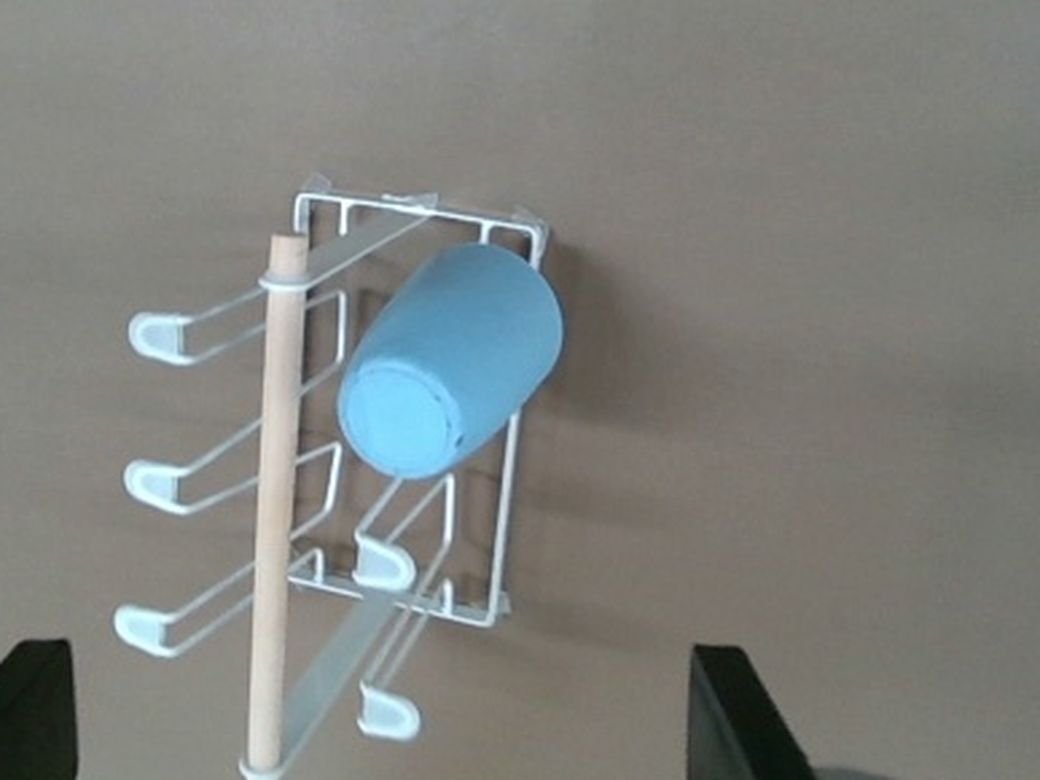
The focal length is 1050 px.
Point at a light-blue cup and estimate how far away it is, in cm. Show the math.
Pixel: (466, 342)
Opposite edges: (384, 308), (510, 416)
Apparent size = √((510 - 384)² + (416 - 308)²) = 166 px
Actual size ≈ 6.8 cm
Depth = focal length · actual size / apparent size = 1050 · 6.8 / 166 = 43.0 cm
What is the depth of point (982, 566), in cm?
51.2
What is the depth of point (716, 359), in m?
0.525
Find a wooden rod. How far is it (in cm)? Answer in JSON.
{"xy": [286, 302], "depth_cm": 38.6}
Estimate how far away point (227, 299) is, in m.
0.596
